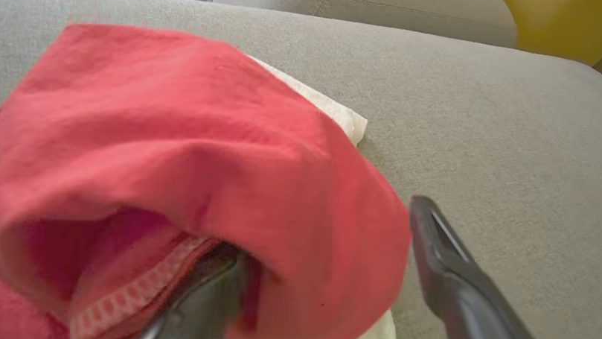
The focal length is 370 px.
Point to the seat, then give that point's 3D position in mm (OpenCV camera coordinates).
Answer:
(562, 179), at (256, 10, 341)

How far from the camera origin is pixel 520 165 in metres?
0.330

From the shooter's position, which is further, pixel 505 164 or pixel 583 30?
pixel 583 30

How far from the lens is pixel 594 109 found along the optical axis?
487 millimetres

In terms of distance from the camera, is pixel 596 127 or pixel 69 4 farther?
pixel 596 127

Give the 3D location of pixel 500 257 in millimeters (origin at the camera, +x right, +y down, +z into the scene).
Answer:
(139, 62, 251)

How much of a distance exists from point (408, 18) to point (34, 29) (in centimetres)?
50.3

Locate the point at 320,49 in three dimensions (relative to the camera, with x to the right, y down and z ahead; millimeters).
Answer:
(18, -111, 339)

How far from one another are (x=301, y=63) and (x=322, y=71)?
0.020 m

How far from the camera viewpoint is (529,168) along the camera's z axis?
33.3cm

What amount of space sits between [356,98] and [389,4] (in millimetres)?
329

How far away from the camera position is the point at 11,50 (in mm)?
242

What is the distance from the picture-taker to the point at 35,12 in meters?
0.269

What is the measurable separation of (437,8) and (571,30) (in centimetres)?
39.3

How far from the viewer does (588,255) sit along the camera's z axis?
285mm

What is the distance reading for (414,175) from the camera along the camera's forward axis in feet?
0.899

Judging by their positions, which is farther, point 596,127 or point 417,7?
point 417,7

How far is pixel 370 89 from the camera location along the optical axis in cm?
32.5
